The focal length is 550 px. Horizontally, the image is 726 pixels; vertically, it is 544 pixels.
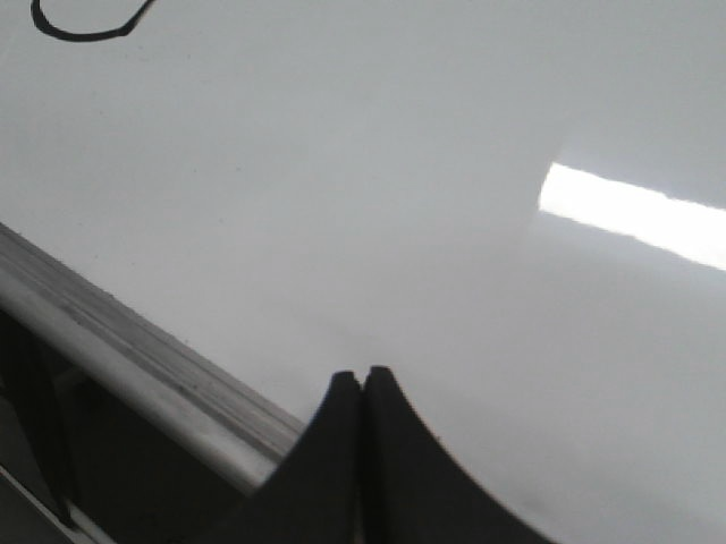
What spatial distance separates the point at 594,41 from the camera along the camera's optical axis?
0.19 meters

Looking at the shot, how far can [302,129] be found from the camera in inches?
8.07

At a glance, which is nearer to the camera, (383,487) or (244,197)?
(383,487)

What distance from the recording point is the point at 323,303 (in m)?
0.17

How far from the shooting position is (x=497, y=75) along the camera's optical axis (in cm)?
19.5

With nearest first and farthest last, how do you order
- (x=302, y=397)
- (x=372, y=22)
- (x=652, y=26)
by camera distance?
(x=302, y=397)
(x=652, y=26)
(x=372, y=22)

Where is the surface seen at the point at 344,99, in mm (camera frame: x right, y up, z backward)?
(-9, 59, -205)

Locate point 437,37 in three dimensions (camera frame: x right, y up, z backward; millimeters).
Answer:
(26, 82, -207)

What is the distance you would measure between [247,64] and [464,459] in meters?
0.17

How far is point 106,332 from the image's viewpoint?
183mm

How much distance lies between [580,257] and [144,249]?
143mm

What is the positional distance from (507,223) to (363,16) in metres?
0.10

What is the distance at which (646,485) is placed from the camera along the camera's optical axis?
13.2cm

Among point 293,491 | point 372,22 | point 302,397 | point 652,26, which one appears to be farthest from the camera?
point 372,22

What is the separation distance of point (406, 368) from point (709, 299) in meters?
0.08

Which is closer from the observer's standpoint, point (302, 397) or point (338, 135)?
point (302, 397)

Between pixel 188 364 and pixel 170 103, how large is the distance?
4.31 inches

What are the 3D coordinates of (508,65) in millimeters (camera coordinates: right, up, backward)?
(50, 68, -196)

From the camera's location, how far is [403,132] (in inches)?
7.67

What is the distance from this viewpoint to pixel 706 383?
0.14m

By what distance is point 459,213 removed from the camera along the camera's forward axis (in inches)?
6.95

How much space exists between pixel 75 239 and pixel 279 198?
0.07 meters

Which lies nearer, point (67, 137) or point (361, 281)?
point (361, 281)
